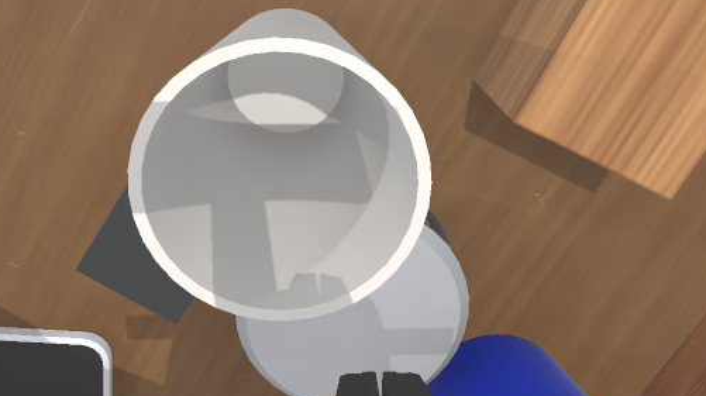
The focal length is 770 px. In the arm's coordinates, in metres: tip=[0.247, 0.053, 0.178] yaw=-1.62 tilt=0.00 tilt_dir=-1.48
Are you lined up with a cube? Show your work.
Cube: pixel (623, 61)
Going straight down, the gripper lands at: (325, 72)
Gap right in the picture ≈ 0.084 m
Gap up in the picture ≈ 0.015 m
Picture right, in the arm's axes = (cos(yaw), sin(yaw)) = (cos(-1.62), sin(-1.62)) = (-0.049, -0.999)
Picture up, in the arm's axes = (-sin(yaw), cos(yaw)) = (0.999, -0.049)
Move = gap right × picture right + gap up × picture up = 0.084 × (-0.049, -0.999) + 0.015 × (0.999, -0.049) = (0.011, -0.085) m
Goal = tip + move = (0.247, 0.053) + (0.011, -0.085) = (0.258, -0.032) m
Length of the move = √(0.011² + (-0.085)²) = 0.086 m
Lined up (within 0.02 m)? 0.086 ≥ 0.02, so no
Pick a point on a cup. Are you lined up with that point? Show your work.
Cup: pixel (279, 172)
Going straight down, the gripper lands at: (325, 72)
Gap right in the picture ≈ -0.017 m
Gap up in the picture ≈ -0.026 m
Picture right, in the arm's axes = (cos(yaw), sin(yaw)) = (cos(-1.62), sin(-1.62)) = (-0.049, -0.999)
Picture up, in the arm's axes = (-sin(yaw), cos(yaw)) = (0.999, -0.049)
Move = gap right × picture right + gap up × picture up = -0.017 × (-0.049, -0.999) + (-0.026) × (0.999, -0.049) = (-0.025, 0.018) m
Goal = tip + move = (0.247, 0.053) + (-0.025, 0.018) = (0.222, 0.071) m
Length of the move = √((-0.025)² + 0.018²) = 0.031 m
Lined up (within 0.02 m)? 0.031 ≥ 0.02, so no
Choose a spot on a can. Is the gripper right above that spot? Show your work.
Can: pixel (371, 327)
Going straight down, the gripper lands at: (325, 72)
Gap right in the picture ≈ 0.015 m
Gap up in the picture ≈ -0.086 m
Picture right, in the arm's axes = (cos(yaw), sin(yaw)) = (cos(-1.62), sin(-1.62)) = (-0.049, -0.999)
Picture up, in the arm's axes = (-sin(yaw), cos(yaw)) = (0.999, -0.049)
Move = gap right × picture right + gap up × picture up = 0.015 × (-0.049, -0.999) + (-0.086) × (0.999, -0.049) = (-0.087, -0.011) m
Goal = tip + move = (0.247, 0.053) + (-0.087, -0.011) = (0.160, 0.042) m
Length of the move = √((-0.087)² + (-0.011)²) = 0.088 m
Lined up (within 0.02 m)? 0.088 ≥ 0.02, so no
